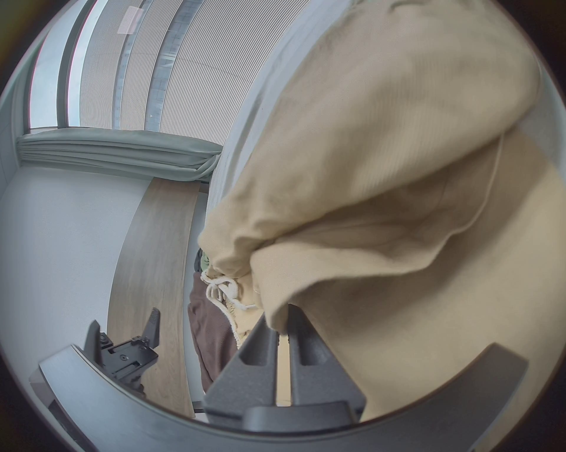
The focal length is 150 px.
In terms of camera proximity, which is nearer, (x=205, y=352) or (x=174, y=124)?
(x=205, y=352)

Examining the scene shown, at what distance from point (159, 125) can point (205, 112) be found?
350 millimetres

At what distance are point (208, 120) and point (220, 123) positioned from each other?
86 mm

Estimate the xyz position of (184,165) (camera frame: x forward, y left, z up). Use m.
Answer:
(0.925, 0.694, 0.437)

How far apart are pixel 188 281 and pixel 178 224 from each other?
1.223 ft

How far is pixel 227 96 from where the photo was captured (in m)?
0.762

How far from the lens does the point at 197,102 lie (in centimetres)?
74.2

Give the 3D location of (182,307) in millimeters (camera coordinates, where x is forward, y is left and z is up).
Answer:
(607, 492, -395)

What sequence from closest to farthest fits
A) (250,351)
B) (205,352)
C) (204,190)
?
1. (250,351)
2. (205,352)
3. (204,190)

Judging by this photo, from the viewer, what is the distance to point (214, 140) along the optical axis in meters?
0.988

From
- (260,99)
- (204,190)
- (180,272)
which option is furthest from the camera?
(204,190)

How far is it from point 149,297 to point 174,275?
0.571ft

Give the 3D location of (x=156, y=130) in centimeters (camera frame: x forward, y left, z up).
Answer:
(77.8, 89.9, 69.0)

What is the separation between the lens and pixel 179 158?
0.884 meters

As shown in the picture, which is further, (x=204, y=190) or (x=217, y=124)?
(x=204, y=190)

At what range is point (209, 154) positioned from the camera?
3.186ft

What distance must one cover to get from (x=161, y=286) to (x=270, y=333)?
2.788ft

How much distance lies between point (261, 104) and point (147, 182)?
1.110 meters

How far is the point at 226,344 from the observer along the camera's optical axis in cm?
19.4

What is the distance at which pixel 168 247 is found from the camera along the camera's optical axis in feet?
2.451

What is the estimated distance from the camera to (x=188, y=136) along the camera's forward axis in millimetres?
873

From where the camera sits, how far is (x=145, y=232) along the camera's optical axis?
0.709m

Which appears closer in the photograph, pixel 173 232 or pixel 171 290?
pixel 171 290
